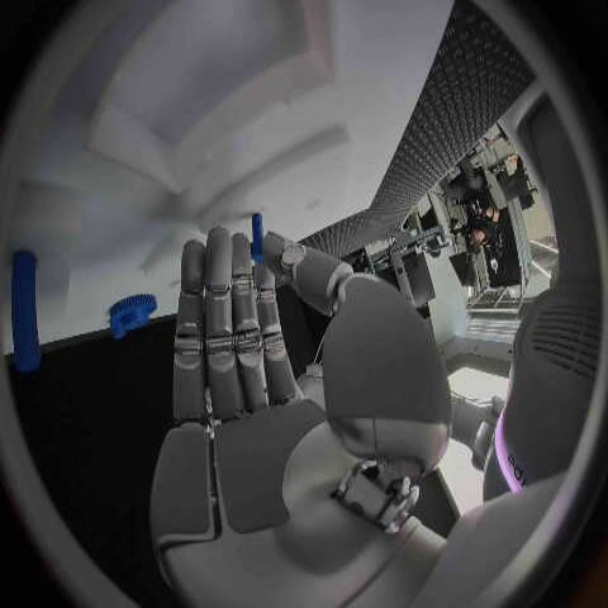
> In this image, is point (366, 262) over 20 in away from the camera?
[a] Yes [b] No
a
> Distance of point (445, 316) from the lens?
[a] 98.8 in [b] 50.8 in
a
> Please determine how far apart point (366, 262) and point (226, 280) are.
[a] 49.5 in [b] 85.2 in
a
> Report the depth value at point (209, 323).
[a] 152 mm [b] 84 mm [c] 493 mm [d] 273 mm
b
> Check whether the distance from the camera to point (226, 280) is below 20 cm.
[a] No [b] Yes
b
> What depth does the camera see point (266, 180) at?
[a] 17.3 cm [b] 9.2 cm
b
